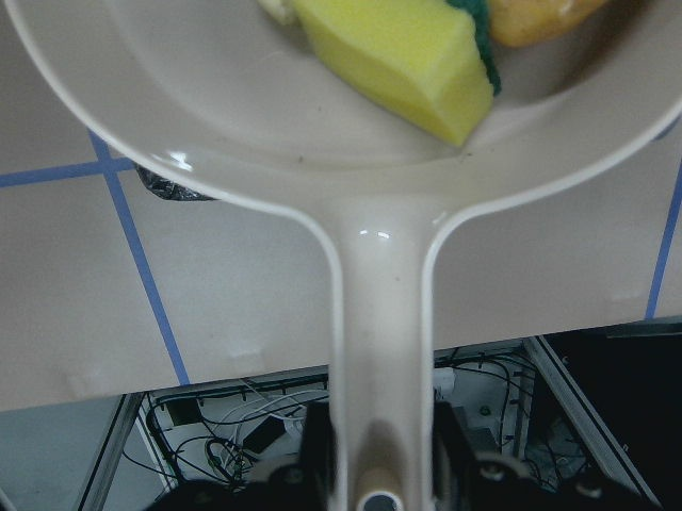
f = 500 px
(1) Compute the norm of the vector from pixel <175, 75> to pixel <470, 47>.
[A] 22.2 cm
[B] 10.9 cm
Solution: [B]
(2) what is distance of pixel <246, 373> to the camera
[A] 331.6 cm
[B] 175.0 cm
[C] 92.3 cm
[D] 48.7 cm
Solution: [D]
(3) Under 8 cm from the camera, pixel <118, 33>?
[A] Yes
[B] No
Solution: [B]
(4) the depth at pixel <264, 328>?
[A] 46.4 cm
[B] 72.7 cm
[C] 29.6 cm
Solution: [A]
